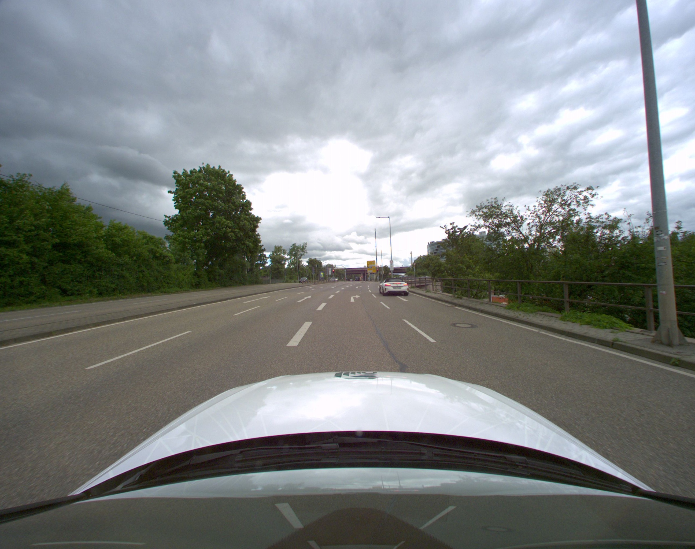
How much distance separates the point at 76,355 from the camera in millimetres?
5228

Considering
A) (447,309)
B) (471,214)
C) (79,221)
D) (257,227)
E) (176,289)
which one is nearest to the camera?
(447,309)

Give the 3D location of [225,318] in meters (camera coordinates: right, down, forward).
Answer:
(-4.64, 1.64, 9.53)

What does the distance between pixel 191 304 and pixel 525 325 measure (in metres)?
14.5

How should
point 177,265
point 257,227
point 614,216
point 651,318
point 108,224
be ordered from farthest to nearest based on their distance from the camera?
point 257,227
point 177,265
point 108,224
point 614,216
point 651,318

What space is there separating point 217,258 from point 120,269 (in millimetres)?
16674

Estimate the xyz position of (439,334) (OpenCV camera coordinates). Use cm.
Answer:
(222, 153, 660)

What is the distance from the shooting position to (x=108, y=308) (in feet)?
44.3

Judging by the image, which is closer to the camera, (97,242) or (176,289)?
(97,242)

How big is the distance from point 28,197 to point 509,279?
87.3 ft

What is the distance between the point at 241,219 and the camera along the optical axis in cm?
3282

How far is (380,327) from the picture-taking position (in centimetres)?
753

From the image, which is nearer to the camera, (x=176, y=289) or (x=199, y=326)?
(x=199, y=326)

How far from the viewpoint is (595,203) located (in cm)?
976

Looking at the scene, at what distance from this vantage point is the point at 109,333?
732 cm

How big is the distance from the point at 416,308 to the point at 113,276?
74.2 feet

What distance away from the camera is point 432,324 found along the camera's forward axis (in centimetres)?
784

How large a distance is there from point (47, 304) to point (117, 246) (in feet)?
22.1

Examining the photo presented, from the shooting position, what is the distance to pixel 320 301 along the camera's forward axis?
49.5 feet

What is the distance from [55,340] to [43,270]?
13977 millimetres

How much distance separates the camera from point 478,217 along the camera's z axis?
42.6 feet

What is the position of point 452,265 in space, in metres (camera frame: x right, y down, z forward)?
(8.25, -0.61, 21.46)

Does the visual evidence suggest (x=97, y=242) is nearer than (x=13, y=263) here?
No
